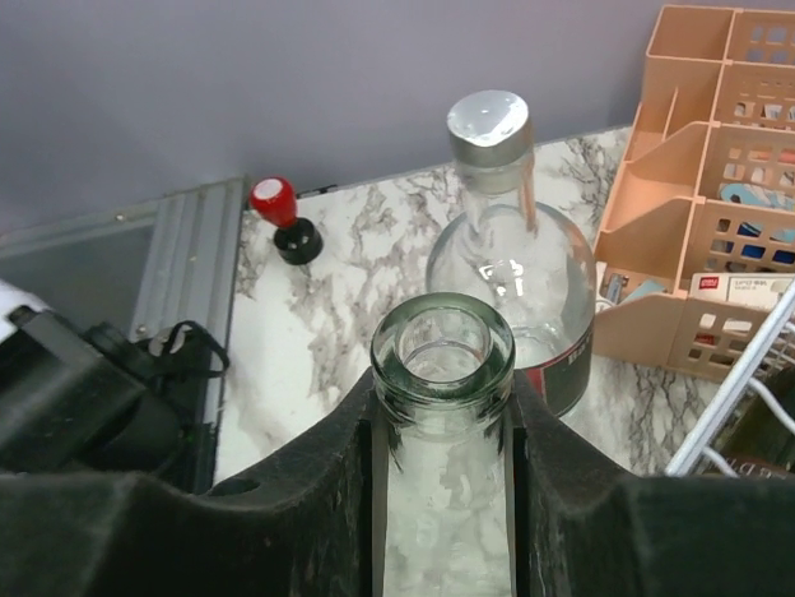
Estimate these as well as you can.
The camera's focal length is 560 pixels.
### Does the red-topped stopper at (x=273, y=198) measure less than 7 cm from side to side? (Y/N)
Y

